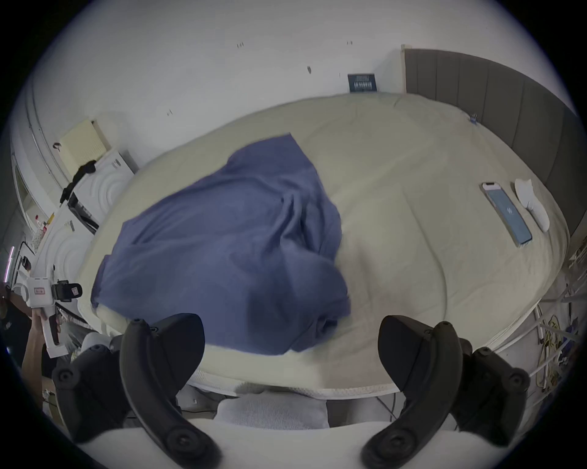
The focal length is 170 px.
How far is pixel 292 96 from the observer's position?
33.10 inches

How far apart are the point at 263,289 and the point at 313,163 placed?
0.805ft

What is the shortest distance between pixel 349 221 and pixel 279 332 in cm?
15.8

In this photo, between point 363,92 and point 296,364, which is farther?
point 363,92

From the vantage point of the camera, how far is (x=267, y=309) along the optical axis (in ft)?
0.581

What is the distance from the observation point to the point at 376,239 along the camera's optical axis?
0.638ft

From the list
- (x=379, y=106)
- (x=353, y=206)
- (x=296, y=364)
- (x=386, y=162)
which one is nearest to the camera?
(x=296, y=364)

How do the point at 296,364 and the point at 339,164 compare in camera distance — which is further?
the point at 339,164

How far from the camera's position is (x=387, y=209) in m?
0.215

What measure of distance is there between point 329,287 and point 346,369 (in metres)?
0.087

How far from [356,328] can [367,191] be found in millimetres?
191

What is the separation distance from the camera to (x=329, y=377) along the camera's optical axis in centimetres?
12.3

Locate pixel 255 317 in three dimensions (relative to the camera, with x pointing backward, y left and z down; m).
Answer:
(-0.173, 0.042, 0.090)

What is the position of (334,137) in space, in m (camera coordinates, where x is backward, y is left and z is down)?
(-0.365, -0.098, -0.231)

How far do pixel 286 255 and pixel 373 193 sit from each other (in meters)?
0.157

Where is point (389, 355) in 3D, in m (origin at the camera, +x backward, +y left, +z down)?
(-0.079, -0.059, 0.074)

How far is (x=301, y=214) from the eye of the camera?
24.4 cm

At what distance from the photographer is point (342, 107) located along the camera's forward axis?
52.3 centimetres

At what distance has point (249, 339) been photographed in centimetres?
15.0

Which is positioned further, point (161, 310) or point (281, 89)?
point (281, 89)

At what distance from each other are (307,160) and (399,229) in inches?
8.16

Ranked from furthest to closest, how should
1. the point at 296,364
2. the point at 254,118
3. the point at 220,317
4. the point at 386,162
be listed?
the point at 254,118
the point at 386,162
the point at 220,317
the point at 296,364

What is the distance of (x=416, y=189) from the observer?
0.727 ft
